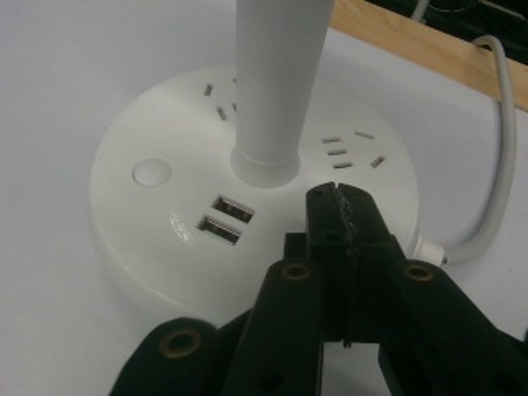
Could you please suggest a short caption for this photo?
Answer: Gripper above a round white power strip
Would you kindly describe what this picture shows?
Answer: A black gripper is positioned over a round white base with power sockets, USB ports, a button and an upright post, with a white cable running from its side.
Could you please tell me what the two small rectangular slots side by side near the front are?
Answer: USB ports
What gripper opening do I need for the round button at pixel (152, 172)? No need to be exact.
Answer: ~12 mm
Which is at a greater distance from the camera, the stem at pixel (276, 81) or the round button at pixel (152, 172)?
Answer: The round button
